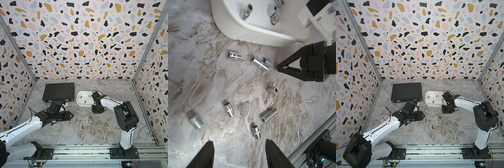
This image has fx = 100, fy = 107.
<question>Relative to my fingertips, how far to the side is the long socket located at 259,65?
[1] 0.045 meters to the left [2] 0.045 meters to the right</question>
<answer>2</answer>
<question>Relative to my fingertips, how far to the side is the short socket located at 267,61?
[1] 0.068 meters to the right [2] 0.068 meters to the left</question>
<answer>1</answer>
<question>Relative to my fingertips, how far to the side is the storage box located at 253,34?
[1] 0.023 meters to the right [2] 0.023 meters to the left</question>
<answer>1</answer>
